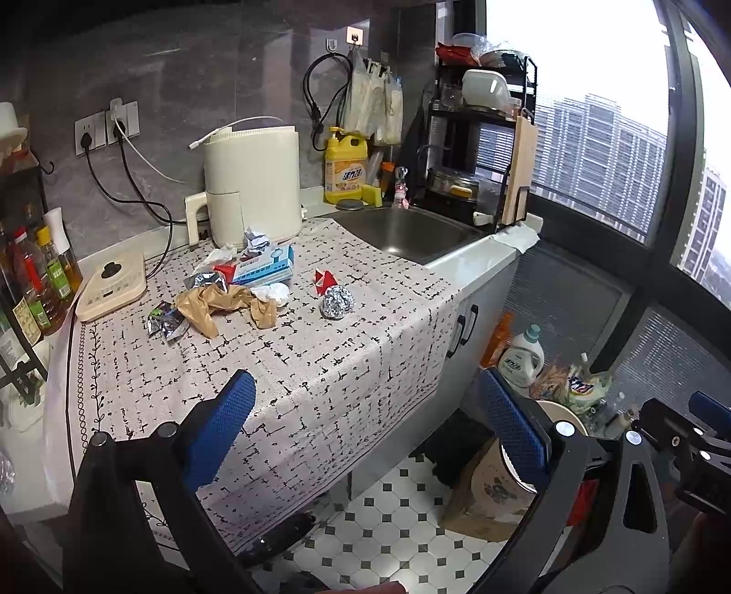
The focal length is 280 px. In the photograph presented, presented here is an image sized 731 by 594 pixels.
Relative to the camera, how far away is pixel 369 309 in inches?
16.60

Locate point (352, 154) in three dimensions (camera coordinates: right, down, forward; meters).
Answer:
(-0.039, -0.431, 0.804)

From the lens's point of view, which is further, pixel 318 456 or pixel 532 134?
pixel 532 134

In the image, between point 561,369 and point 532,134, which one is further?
point 561,369

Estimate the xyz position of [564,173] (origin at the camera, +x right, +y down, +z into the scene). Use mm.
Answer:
(660, -394, 699)

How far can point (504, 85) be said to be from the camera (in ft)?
1.829

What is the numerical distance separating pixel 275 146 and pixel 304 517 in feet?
2.808

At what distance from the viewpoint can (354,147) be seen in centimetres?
80.5

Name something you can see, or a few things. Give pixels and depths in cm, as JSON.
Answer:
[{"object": "dish rack", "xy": [484, 137], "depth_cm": 87.0}, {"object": "foil packet", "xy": [166, 321], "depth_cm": 32.6}, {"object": "white paper wad", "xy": [273, 293], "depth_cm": 39.7}, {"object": "counter", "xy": [297, 366], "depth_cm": 32.1}, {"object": "blue-white box", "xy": [263, 267], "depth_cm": 42.8}, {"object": "sink", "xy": [411, 233], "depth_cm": 87.6}]

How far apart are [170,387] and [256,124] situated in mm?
677

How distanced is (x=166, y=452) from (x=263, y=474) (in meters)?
0.309

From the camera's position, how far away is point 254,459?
27.2 cm

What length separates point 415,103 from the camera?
806 mm

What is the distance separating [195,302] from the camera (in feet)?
1.105

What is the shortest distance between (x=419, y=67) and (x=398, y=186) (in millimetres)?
501

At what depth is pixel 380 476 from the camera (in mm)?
905

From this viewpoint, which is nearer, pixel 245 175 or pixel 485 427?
pixel 245 175

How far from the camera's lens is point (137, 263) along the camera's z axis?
0.458 metres
